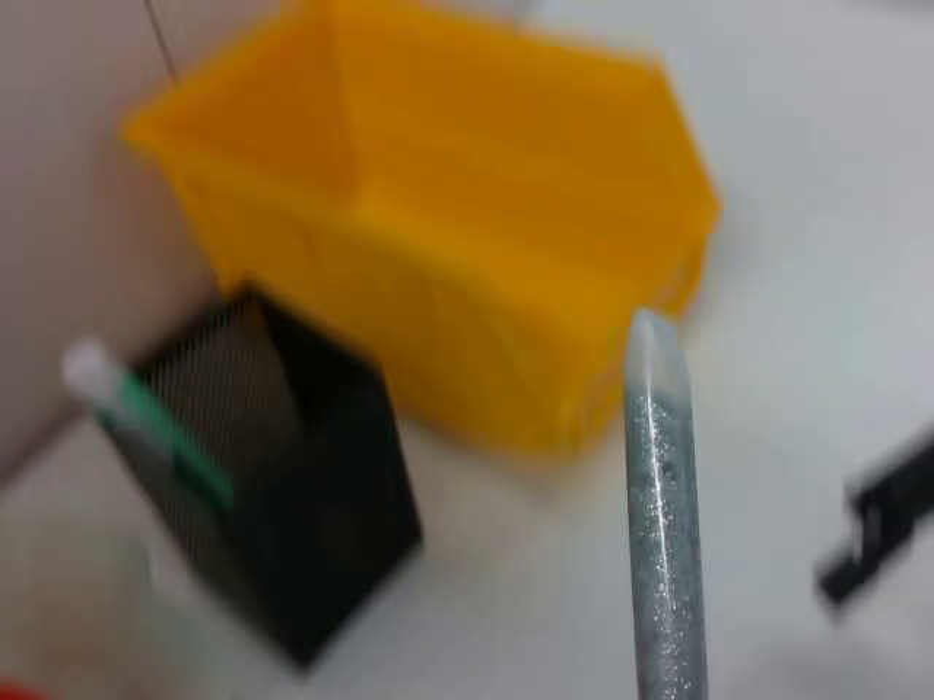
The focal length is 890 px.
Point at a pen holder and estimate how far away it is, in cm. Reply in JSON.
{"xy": [292, 496], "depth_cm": 28.9}
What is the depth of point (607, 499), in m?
0.376
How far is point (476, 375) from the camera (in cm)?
36.3
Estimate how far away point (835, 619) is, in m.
0.332
